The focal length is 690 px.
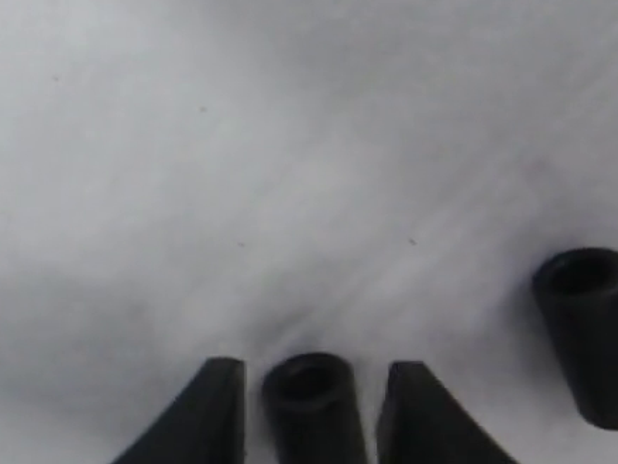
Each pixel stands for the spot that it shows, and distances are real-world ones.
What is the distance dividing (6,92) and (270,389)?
0.230 feet

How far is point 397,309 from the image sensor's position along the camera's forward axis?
14.2 cm

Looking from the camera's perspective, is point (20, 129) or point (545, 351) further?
point (545, 351)

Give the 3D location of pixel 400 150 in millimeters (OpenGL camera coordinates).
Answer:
(17, 15, -129)

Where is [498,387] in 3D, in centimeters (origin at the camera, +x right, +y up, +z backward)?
(4.1, -3.4, -15.3)

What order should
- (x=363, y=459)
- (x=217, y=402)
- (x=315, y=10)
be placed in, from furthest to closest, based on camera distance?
(x=363, y=459), (x=315, y=10), (x=217, y=402)

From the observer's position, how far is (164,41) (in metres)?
0.117

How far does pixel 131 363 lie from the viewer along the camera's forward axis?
0.139m

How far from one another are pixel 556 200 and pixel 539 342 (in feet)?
0.106

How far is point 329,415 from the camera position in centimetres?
13.1

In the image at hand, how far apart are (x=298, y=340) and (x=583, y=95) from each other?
0.238ft

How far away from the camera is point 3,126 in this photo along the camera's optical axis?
4.66 inches

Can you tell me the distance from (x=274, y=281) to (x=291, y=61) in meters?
0.042

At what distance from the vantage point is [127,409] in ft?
0.467

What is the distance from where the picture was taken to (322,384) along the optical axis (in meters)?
0.132

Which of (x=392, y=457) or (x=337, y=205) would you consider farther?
(x=337, y=205)

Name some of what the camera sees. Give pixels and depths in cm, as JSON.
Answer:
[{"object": "sleeve", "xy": [319, 456], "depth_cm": 13.4}, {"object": "tabletop", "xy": [140, 124], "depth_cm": 12.1}]

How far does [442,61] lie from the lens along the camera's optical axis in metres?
0.124
